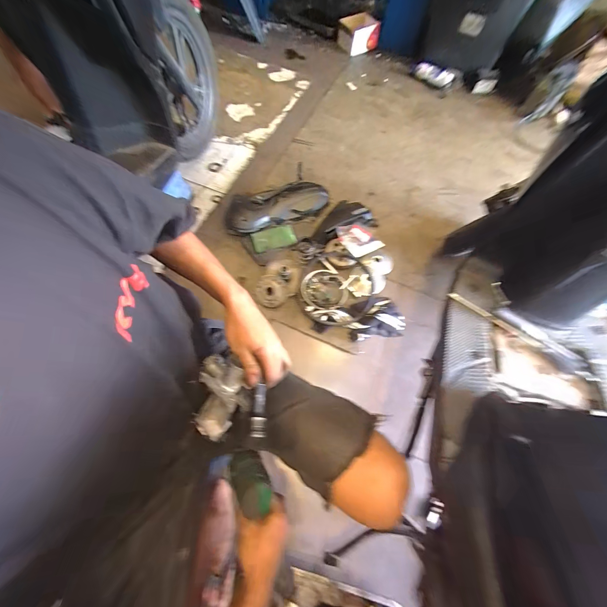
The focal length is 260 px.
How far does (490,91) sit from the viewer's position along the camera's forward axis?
4.738 ft

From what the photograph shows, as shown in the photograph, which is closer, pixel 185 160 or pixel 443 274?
pixel 443 274

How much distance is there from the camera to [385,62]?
4.805 ft

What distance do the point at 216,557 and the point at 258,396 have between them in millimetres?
510

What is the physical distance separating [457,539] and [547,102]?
1943 mm

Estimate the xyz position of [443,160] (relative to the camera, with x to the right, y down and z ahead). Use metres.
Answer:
(0.702, -0.715, 1.293)

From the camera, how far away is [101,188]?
22.6cm

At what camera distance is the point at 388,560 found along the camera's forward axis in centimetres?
59.6

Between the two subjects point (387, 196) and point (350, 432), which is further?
point (387, 196)

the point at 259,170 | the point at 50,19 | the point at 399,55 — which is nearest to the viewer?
the point at 50,19

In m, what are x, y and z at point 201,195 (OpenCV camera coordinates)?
(-0.454, -0.481, 1.151)

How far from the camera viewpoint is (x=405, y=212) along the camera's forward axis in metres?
1.135

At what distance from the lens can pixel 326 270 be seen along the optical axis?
0.944 m

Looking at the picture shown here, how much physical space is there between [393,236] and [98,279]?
3.490 feet

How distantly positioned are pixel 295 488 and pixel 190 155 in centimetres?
138.2

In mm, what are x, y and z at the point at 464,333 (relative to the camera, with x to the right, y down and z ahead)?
(354, 66, 570)

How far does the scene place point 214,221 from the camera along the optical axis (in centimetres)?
106.1

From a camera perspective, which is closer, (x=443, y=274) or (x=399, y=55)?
(x=443, y=274)

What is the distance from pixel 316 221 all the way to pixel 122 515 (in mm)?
1004

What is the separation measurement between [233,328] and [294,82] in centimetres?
167.9

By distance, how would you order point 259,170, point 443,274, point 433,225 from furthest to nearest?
1. point 259,170
2. point 433,225
3. point 443,274

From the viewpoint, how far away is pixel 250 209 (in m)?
1.005

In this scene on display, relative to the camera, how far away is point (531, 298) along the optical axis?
1.923 feet
